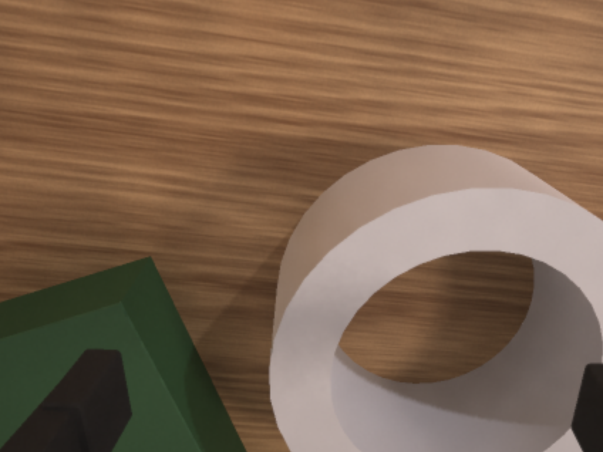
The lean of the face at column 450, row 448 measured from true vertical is 0 deg.
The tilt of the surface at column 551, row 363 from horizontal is 90 deg.
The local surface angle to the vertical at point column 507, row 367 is 0 deg.
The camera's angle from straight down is 20 deg.
